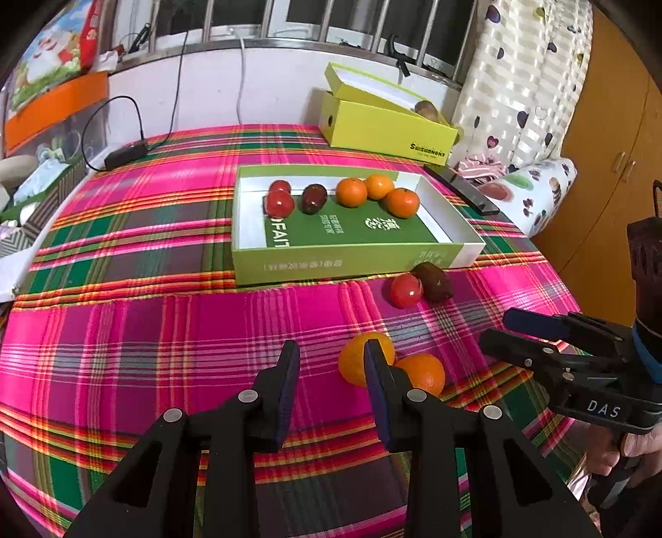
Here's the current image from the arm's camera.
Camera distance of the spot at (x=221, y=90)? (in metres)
0.443 m.

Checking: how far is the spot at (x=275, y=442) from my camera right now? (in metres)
0.066 m.

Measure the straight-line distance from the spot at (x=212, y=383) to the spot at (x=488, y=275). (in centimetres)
29.3 cm.

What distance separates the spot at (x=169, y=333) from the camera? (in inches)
6.0 in.

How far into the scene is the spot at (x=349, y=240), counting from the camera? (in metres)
0.247 m.

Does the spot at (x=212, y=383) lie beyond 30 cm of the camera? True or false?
False.

